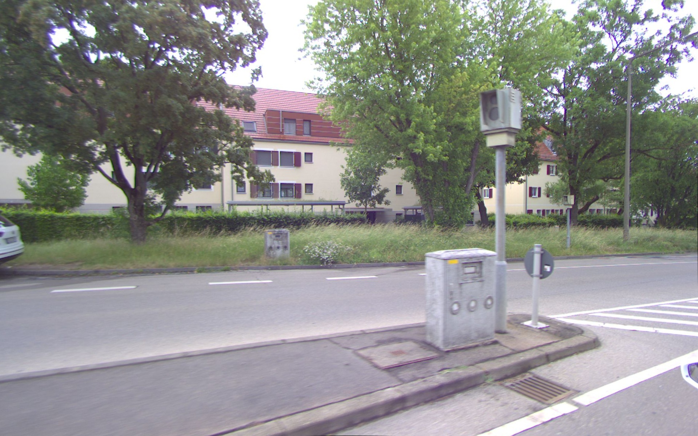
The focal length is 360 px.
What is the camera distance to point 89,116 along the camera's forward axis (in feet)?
42.6

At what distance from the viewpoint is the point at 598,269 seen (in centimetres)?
1241

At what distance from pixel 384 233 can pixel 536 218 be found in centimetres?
2443

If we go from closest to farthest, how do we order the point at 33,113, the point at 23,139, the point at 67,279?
the point at 67,279
the point at 33,113
the point at 23,139

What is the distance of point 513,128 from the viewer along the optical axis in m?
4.35

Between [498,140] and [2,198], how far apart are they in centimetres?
3436

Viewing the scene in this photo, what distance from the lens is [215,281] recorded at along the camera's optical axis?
28.0 feet

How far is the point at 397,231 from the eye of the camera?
1544 cm

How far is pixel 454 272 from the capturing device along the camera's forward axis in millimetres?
3857

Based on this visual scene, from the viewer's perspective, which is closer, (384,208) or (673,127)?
(673,127)

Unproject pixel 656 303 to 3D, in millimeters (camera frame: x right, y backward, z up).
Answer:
(6004, -7045, -1575)

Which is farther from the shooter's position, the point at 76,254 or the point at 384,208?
the point at 384,208

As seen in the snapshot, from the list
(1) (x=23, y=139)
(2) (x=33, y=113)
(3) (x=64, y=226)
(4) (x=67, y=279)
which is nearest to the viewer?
(4) (x=67, y=279)

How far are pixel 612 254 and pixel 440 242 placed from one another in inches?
387

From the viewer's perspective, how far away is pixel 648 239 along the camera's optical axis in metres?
23.1

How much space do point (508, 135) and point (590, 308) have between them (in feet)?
13.4

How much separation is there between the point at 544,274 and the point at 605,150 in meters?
27.7

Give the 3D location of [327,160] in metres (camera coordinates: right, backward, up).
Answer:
(-2.34, -34.28, 5.54)

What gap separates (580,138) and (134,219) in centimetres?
2735

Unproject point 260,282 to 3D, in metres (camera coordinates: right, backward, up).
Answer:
(-2.20, -8.64, -1.43)

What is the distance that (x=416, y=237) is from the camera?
15.1 metres

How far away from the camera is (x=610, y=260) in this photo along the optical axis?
1506cm

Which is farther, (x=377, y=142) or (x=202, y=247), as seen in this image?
(x=377, y=142)
